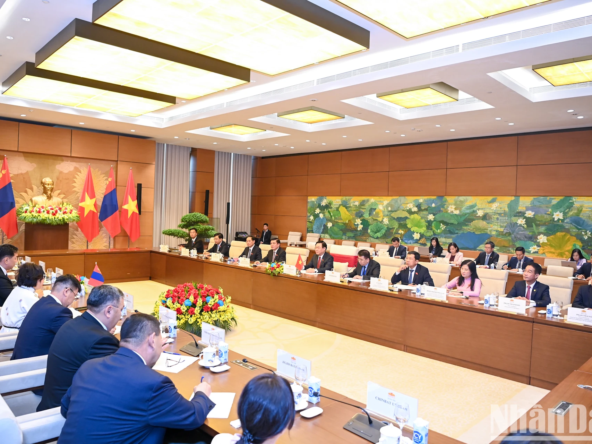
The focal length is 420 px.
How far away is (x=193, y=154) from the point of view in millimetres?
13276

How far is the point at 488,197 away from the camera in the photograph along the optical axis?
966cm

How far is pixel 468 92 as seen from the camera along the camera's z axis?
6201 mm

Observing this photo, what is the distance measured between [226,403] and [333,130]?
8110 mm

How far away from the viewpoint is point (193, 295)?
4.64 metres

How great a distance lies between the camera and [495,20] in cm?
458

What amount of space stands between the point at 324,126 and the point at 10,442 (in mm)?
8730

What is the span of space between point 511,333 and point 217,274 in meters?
4.93

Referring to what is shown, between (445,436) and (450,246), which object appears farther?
(450,246)

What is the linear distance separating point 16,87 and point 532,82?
834 centimetres

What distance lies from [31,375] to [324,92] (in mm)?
5239

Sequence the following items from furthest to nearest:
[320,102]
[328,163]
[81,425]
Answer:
[328,163], [320,102], [81,425]

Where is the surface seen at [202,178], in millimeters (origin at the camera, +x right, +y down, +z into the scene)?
(-2991, -1380, 13356)

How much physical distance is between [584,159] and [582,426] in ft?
26.2

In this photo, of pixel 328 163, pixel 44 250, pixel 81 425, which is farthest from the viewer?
pixel 328 163

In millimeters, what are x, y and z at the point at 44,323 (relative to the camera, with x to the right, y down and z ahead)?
(-1672, 675, 2781)

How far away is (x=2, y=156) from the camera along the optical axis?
916 centimetres

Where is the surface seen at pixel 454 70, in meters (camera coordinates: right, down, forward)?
(1.98, -1.89, 5.24)

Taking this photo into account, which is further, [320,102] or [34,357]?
[320,102]

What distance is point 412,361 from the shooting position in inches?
186

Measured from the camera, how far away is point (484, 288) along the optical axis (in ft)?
18.8

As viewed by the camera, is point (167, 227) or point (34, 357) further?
point (167, 227)

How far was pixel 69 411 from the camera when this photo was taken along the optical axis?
173 centimetres
